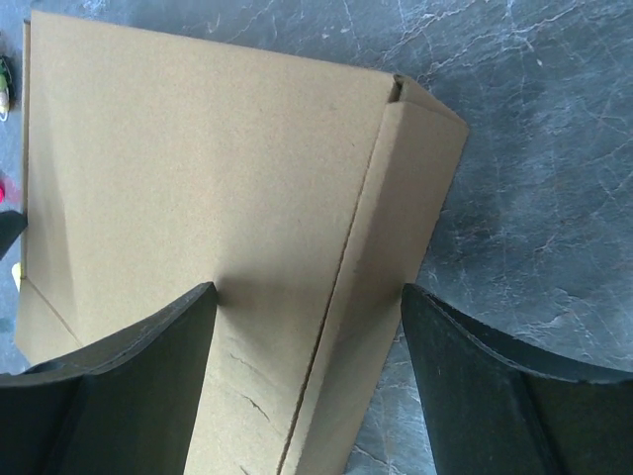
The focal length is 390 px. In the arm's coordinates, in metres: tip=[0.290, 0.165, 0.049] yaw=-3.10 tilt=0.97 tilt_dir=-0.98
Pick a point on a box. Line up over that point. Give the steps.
Box: pixel (280, 178)
Where the gripper would land: (309, 292)
Offset right in the picture ≈ 0.008 m, after correcting for the viewing angle (in raw pixels, the point is left of the landing spot)
Offset up in the picture ≈ 0.042 m
Picture right, in the arm's axes = (cos(yaw), sin(yaw)) = (cos(-3.10), sin(-3.10)) = (-0.999, -0.042)
Picture up, in the arm's axes = (-sin(yaw), cos(yaw)) = (0.042, -0.999)
Move = offset right × picture right + offset up × picture up = 0.008 × (-0.999, -0.042) + 0.042 × (0.042, -0.999) = (-0.006, -0.042) m
Goal = tip + move = (0.290, 0.165) + (-0.006, -0.042) = (0.284, 0.123) m
Length of the move = √((-0.006)² + (-0.042)²) = 0.042 m
Lined up before the move (within 0.02 m)? 0.042 ≥ 0.02, so no
